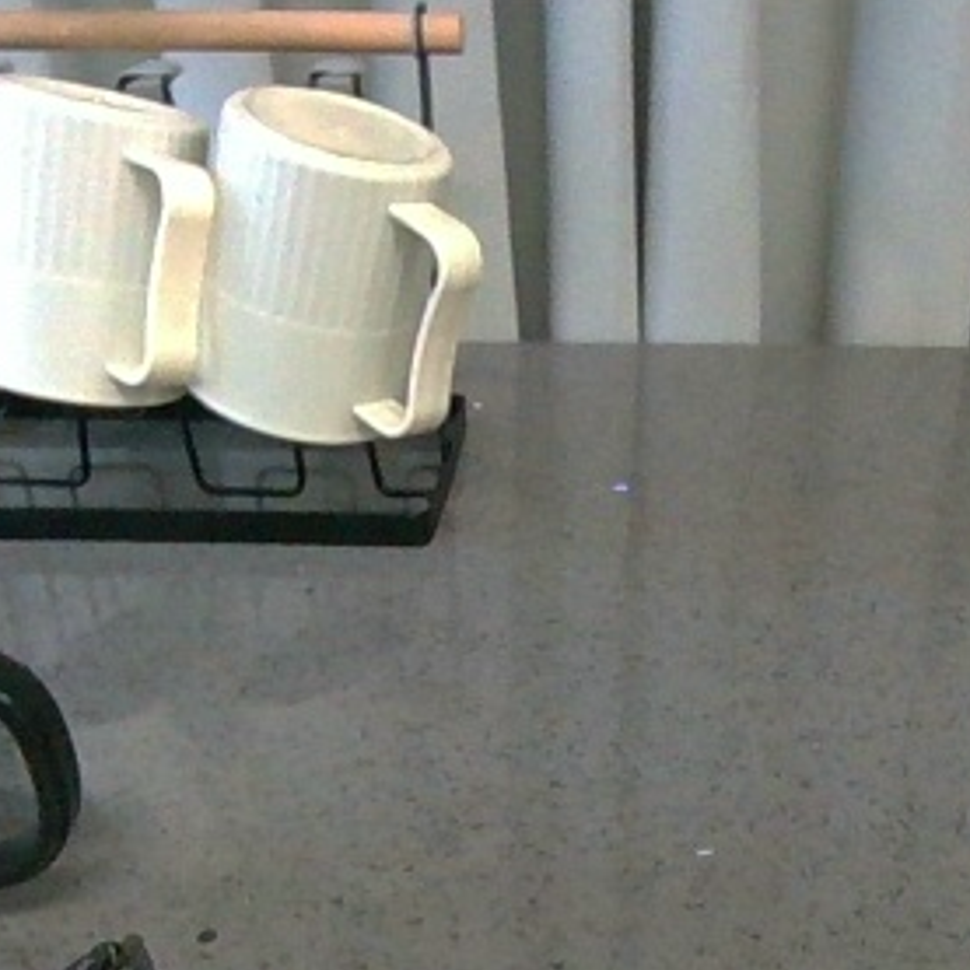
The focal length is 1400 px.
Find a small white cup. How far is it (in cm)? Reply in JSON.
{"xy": [71, 232], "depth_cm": 45.6}
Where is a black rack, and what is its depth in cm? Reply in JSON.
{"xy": [1, 463], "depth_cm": 59.1}
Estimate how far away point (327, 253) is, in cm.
44.4
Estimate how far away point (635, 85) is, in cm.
70.6
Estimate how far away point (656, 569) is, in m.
0.514
